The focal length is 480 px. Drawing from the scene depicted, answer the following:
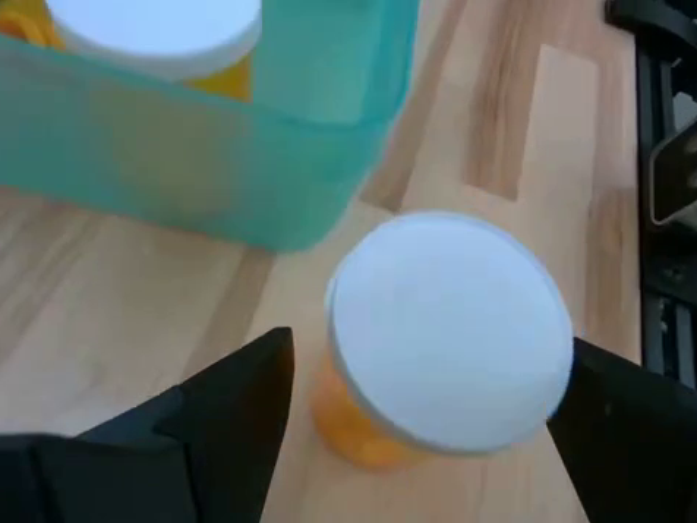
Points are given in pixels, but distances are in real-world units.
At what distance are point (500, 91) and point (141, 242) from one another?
0.572 ft

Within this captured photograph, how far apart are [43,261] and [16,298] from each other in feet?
0.043

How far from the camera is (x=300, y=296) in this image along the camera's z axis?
0.160 meters

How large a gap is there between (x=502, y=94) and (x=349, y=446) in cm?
18.0

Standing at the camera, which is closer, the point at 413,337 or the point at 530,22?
the point at 413,337

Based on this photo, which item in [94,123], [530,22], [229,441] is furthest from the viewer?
[530,22]

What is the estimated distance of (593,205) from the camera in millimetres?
203

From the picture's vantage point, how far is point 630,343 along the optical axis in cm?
17.4

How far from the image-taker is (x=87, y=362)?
13.9cm

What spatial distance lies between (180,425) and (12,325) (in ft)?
0.350

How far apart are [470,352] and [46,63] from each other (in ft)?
0.355

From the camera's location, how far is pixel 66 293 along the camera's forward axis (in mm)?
147

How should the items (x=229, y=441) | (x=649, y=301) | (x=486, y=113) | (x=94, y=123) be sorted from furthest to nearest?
(x=486, y=113)
(x=649, y=301)
(x=94, y=123)
(x=229, y=441)

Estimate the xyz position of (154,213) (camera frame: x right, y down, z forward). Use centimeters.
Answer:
(-6.2, -1.5, 15.5)

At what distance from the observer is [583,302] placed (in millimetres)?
179

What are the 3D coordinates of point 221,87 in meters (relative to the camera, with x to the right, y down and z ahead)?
(-0.032, -0.044, 0.122)

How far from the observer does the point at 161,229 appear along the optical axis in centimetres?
16.2

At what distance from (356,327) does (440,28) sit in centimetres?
21.6

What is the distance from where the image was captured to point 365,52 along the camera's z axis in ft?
0.727

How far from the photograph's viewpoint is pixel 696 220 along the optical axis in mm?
168

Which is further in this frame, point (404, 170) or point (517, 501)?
point (404, 170)

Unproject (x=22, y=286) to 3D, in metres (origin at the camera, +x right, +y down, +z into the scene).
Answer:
(-0.097, 0.008, 0.146)

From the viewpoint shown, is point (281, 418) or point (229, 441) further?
point (281, 418)
